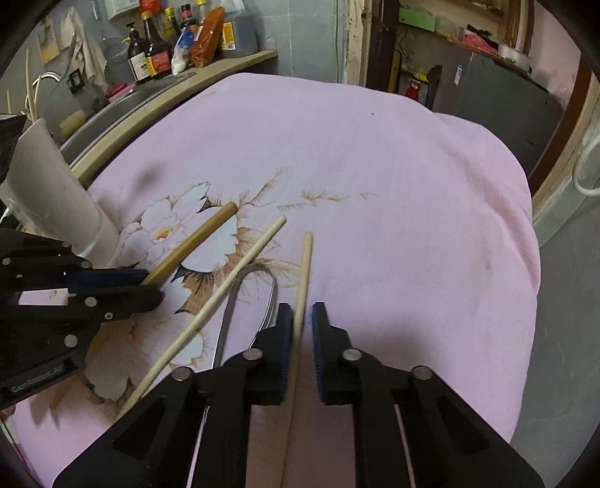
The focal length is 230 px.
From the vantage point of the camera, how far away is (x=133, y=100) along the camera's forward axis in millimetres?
478

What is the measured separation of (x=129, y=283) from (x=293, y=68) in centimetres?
69.3

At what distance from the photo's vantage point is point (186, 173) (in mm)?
183

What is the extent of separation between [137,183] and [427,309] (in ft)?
0.881

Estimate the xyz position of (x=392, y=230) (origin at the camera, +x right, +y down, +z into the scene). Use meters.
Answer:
(0.062, -0.013, 0.142)

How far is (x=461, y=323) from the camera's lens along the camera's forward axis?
10.5 cm

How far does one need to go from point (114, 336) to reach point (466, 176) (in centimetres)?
30.3

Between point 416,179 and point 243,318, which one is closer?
point 243,318

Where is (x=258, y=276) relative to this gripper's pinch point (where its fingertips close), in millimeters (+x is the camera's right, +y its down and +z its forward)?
(-24, -21, 3)

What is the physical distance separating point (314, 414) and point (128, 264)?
16.0cm

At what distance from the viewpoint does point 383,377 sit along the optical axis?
0.065m

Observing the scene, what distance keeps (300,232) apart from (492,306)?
0.137 metres

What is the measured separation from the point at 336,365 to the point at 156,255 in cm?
13.5

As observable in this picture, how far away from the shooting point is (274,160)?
0.180m

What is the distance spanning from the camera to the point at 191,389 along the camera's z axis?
6.0 cm

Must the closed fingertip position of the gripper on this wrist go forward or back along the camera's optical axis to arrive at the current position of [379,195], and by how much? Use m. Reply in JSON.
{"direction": "forward", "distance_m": 0.028}

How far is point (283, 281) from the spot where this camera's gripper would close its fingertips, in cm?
2.1

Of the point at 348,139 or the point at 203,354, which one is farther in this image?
the point at 348,139

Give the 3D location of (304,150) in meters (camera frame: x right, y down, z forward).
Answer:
(0.006, -0.085, 0.185)

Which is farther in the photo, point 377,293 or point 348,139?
point 348,139

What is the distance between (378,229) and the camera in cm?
14.3

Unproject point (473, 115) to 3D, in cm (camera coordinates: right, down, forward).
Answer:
(70.7, -54.2, 60.0)

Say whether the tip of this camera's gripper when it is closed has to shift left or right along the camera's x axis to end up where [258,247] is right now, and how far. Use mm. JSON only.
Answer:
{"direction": "left", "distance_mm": 25}

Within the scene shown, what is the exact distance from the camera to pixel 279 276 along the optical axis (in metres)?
0.131

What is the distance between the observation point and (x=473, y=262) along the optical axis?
0.122 m

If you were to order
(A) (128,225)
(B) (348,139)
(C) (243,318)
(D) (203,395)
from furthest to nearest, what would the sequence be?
(B) (348,139) > (A) (128,225) > (C) (243,318) > (D) (203,395)

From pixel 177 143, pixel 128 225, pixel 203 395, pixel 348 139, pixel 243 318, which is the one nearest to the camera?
pixel 203 395
